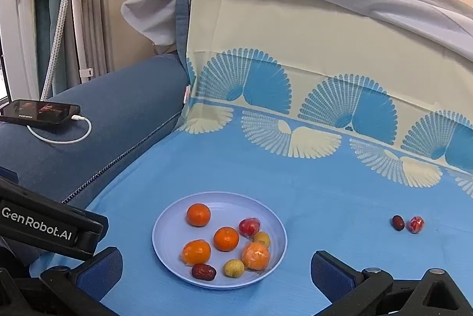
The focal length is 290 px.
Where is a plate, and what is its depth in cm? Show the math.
Position in the image: (172, 232)
Edges: (152, 240), (286, 240)
Apparent size = 286 - 152 = 134 px
True size ≈ 20.1 cm
Distance = focal length * true size / apparent size = 290 * 20.1 / 134 = 43.5 cm
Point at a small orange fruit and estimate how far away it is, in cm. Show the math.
Position in the image: (226, 237)
Edges: (213, 239), (239, 239)
Apparent size = 239 - 213 = 26 px
True size ≈ 3.8 cm
Distance = focal length * true size / apparent size = 290 * 3.8 / 26 = 42.4 cm
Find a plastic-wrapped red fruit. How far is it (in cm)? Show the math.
Position in the image: (203, 272)
Edges: (192, 270), (216, 274)
Apparent size = sqrt((216 - 192)^2 + (274 - 270)^2) = 24 px
True size ≈ 3.3 cm
Distance = focal length * true size / apparent size = 290 * 3.3 / 24 = 39.9 cm
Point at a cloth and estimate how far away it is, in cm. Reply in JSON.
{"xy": [151, 12], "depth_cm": 77.2}
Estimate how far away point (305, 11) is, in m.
0.643
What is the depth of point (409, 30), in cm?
55.3
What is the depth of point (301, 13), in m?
0.650
